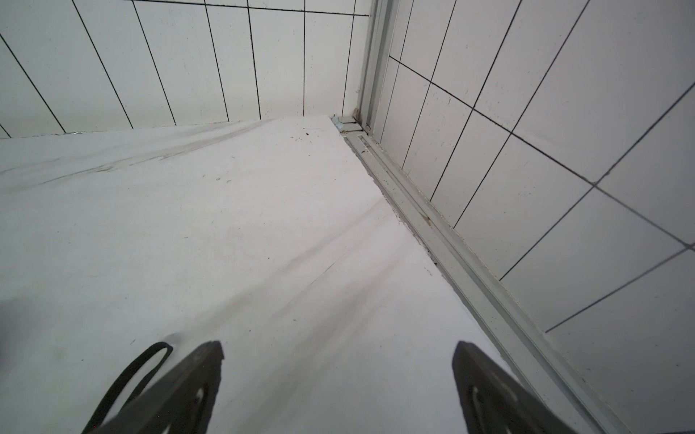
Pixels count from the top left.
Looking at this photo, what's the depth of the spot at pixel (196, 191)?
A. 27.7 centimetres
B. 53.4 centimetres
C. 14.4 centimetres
A
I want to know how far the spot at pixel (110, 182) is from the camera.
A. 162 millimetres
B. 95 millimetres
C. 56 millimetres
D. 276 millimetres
D
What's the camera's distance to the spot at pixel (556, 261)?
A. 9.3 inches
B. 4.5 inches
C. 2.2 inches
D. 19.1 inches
A
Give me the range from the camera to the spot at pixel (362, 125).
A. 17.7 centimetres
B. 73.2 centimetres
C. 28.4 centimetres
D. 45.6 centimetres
D
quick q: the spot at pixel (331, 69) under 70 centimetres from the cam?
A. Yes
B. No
A
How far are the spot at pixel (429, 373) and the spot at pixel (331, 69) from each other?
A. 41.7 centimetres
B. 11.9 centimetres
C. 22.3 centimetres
A
